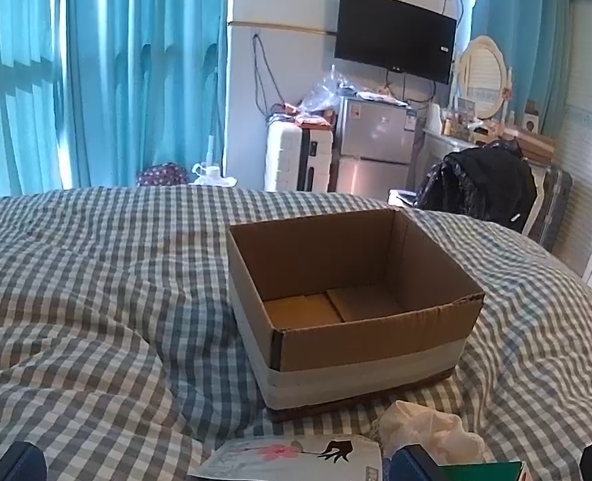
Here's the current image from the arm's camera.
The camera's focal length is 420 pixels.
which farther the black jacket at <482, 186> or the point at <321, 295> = black jacket at <482, 186>
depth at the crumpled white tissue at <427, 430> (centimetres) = 30.9
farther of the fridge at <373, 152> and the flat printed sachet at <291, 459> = fridge
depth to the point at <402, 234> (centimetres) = 51.5
